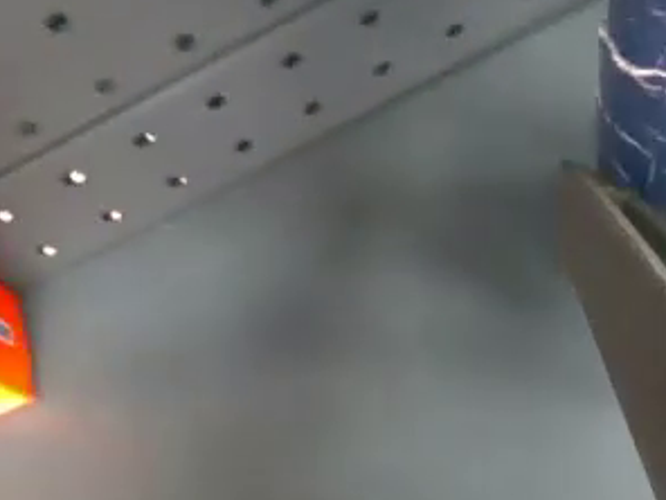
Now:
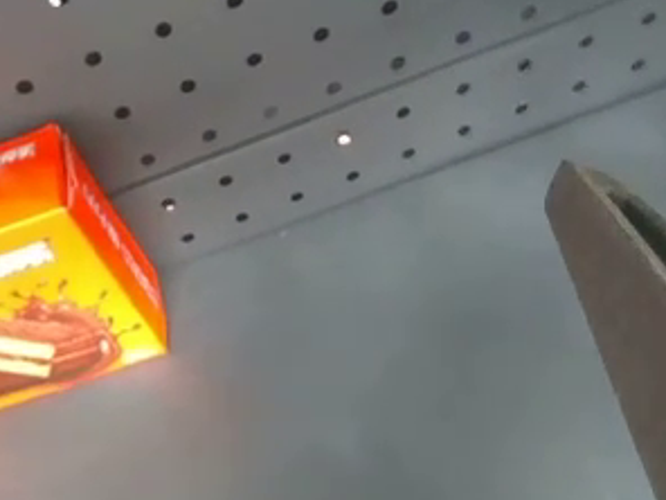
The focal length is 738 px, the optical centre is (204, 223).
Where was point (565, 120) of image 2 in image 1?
[514, 37]
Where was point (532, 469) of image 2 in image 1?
out of view
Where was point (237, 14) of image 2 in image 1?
out of view
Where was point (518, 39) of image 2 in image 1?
out of view
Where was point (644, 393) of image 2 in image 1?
on the gripper
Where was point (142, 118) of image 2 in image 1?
out of view
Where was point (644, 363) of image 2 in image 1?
on the gripper
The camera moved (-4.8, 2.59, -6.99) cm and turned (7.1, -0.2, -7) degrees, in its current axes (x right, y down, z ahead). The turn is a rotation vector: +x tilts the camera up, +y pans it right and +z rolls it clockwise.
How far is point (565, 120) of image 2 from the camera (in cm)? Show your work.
In image 1: (514, 37)
Lens distortion: small
Corrected for the turn = (514, 37) rotated by (-7.1, 0.2, 7) degrees = (525, 170)
Disparity in y = 170 - 120 = 50 px
Pixels from centre = 170 - 223 = -53 px
Depth = (focal length · move down - pixels from centre · move ahead) / disparity = (738 · 2.59 - (-53) · (-6.99)) / 50 = (1911.42 - 370.47) / 50 = 1540.95 / 50 = 30.8 cm
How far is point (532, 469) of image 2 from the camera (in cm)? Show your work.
In image 1: out of view, so can't triangulate
Depth ≈ 23.7 cm
